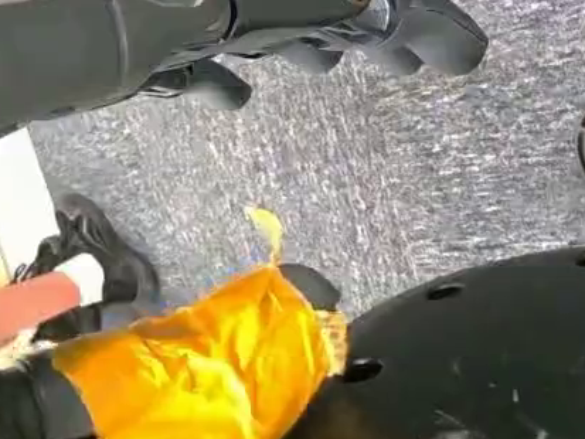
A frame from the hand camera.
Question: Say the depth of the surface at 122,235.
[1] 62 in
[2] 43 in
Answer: 2

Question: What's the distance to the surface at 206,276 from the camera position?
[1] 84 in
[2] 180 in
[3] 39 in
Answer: 3

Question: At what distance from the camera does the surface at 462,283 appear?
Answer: 5 in

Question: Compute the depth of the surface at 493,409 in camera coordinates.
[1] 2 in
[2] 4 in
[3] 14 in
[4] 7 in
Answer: 2

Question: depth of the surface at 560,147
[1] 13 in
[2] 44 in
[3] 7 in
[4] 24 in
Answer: 4

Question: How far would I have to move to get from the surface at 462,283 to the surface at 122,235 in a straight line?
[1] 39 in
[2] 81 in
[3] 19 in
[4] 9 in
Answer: 1

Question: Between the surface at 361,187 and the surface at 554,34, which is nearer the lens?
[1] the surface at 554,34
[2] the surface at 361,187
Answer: 1

